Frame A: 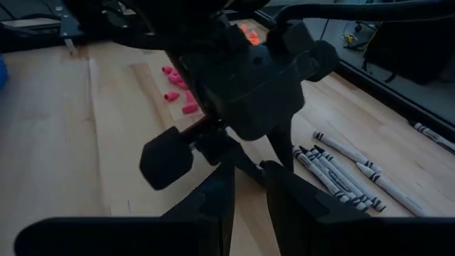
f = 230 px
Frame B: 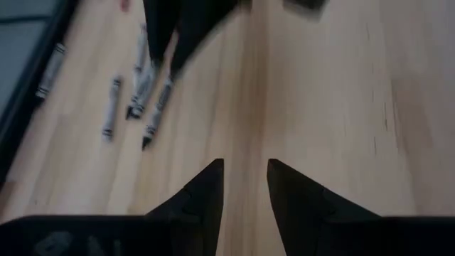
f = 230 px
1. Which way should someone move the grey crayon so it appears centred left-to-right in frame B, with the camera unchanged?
right
